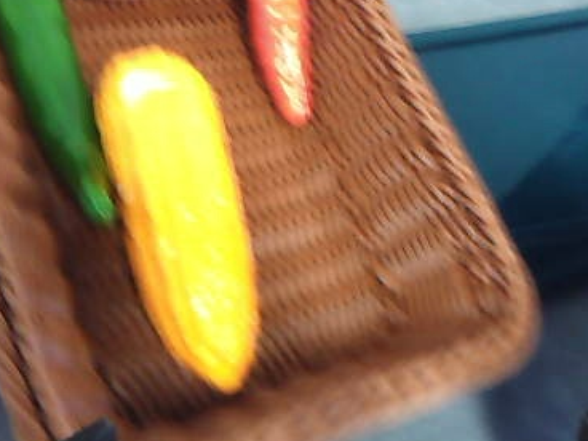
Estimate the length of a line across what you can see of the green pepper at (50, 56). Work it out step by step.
True span ≈ 2.7 cm
Endpoints: (10, 70), (74, 49)
Span in pixels = √((74 - 10)² + (70 - 49)²) = 67 px
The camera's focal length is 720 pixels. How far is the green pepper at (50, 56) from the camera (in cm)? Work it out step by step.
Depth = focal length × true span / span in pixels = 720 × 2.7 / 67 = 29.0 cm
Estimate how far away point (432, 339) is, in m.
0.298
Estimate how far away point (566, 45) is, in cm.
46.0
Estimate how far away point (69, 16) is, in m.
0.348
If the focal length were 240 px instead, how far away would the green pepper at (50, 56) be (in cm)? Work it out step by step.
Depth = focal length × true span / span in pixels = 240 × 2.7 / 67 = 9.7 cm
